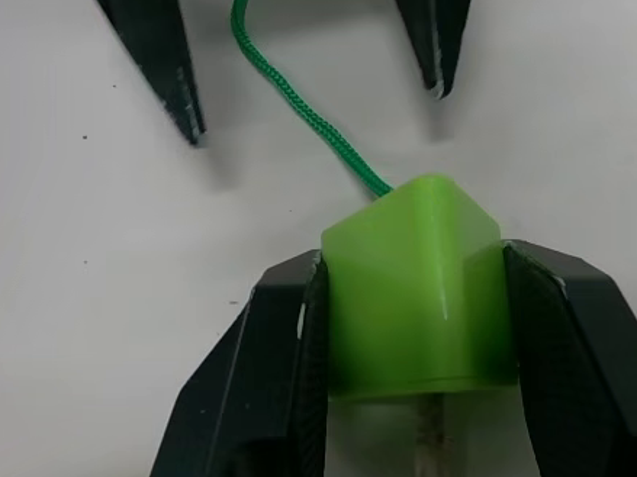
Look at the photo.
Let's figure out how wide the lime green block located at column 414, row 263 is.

2.8 centimetres.

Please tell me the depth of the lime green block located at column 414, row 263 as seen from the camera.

8.1 centimetres.

